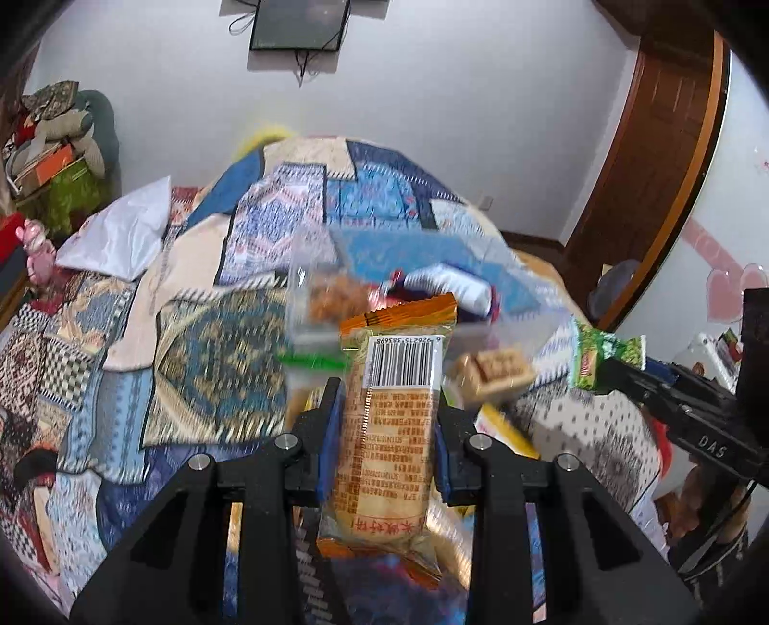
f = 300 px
### Could you work out how the wafer block at (x=495, y=375) must move to reach the barcode at (x=402, y=363), in terms of the camera's left/right, up/down and forward/back? Answer in centimetres.
8.5 cm to the left, 3.6 cm up and 12.8 cm back

### Compared with 4 cm, is the barcode narrower? Write 1 for yes and 0 for no.
1

